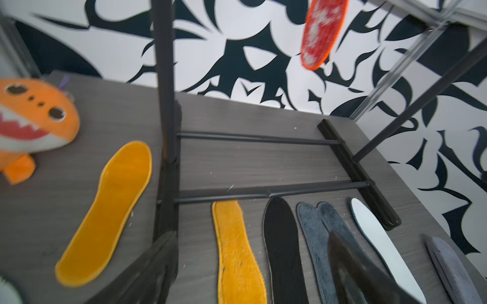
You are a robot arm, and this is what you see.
1. If a tracker's offset is estimated x minus true x (rightward positive), and it put the estimate on the orange insole located at x=125, y=173 when the truth was the black insole located at x=279, y=223, is the offset positive or negative?
negative
2. To drag the orange insole located at x=125, y=173 away from the black insole located at x=279, y=223, should I pull it leftward in the picture?
yes
